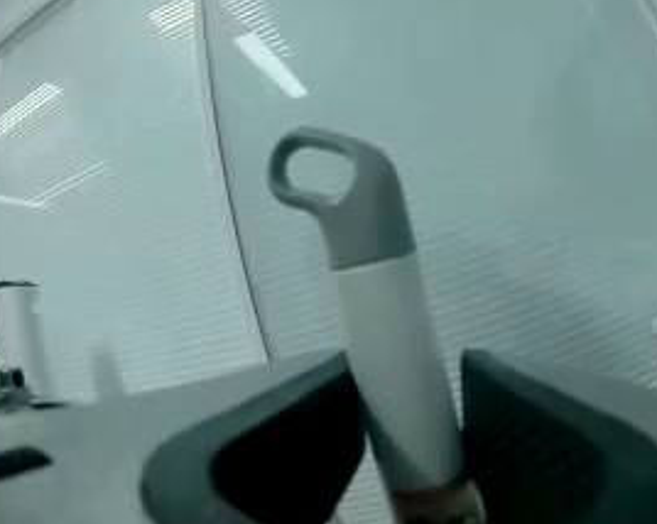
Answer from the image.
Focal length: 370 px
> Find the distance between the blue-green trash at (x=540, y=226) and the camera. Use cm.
I don't see the blue-green trash anywhere in the frame.
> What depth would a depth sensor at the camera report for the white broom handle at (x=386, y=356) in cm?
About 8.4 centimeters.
